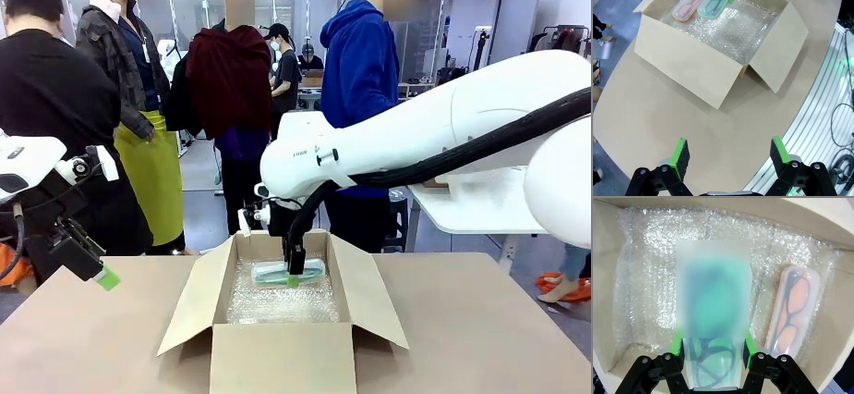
depth to the point at (x=676, y=22) (mm): 422
depth at the tabletop @ (x=654, y=135) (mm): 405
range offset the point at (x=831, y=104) behind the point at (x=833, y=18) (mm): 113
the point at (x=668, y=32) minus the point at (x=821, y=174) depth (mm): 259
